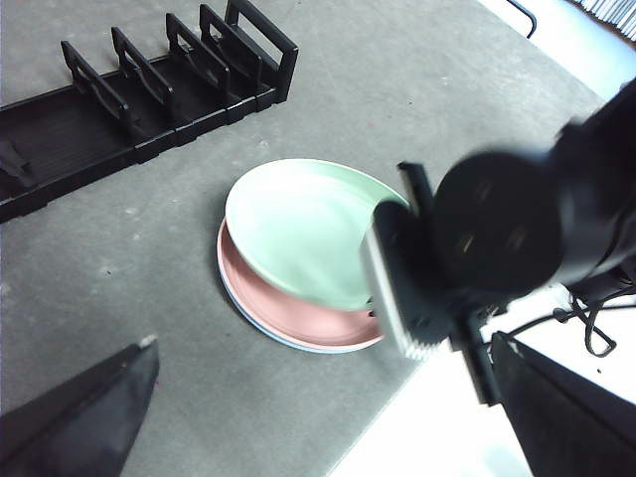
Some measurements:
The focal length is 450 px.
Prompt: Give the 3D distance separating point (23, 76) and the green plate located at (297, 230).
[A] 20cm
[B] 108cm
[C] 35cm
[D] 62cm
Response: C

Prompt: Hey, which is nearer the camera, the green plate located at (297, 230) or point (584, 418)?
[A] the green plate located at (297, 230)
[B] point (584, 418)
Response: B

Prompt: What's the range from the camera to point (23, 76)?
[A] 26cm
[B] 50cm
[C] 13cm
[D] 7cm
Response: B

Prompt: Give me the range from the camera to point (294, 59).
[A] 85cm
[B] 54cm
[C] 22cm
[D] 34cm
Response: B

